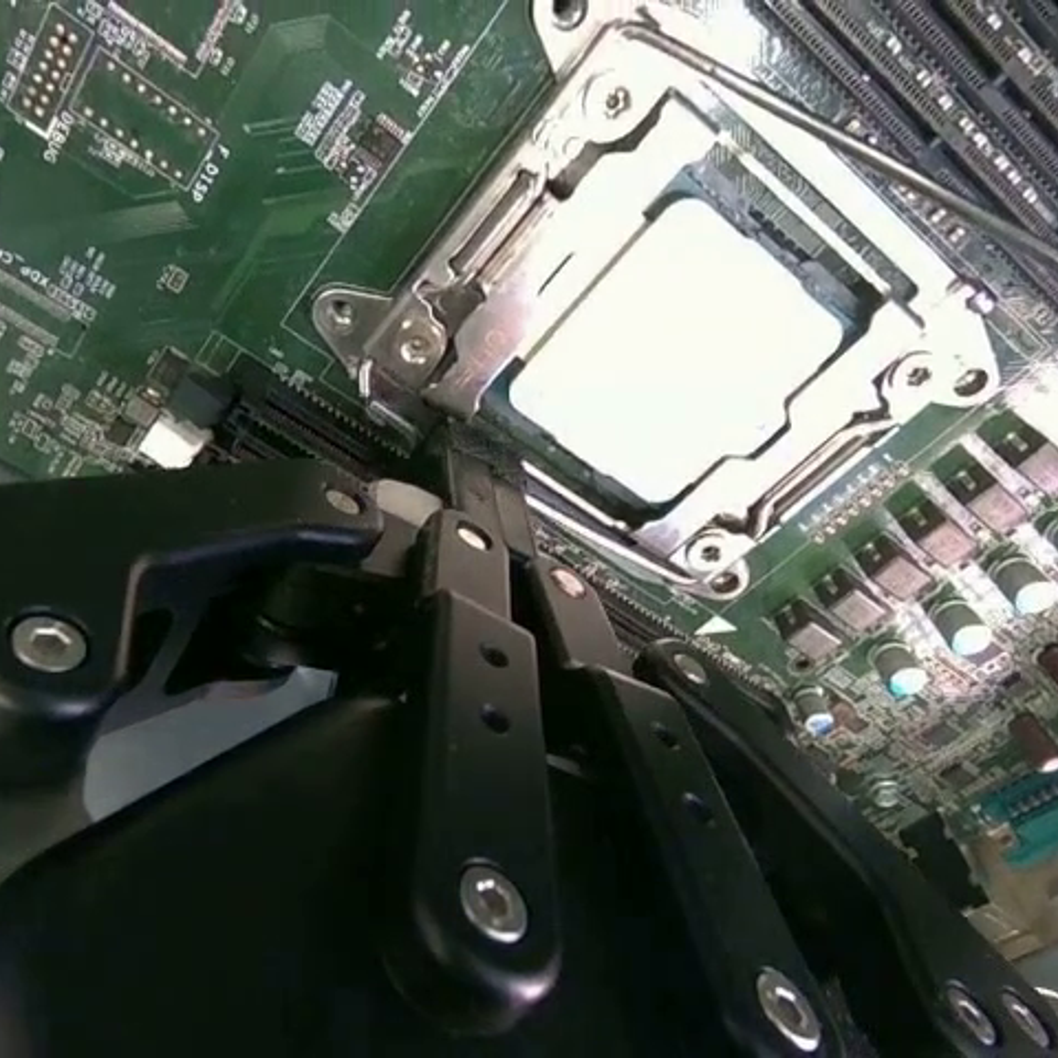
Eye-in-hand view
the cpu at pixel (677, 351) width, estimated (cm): 4
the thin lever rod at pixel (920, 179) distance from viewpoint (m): 0.13
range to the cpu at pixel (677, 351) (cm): 14
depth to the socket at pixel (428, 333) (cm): 14
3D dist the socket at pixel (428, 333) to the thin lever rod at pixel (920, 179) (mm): 79
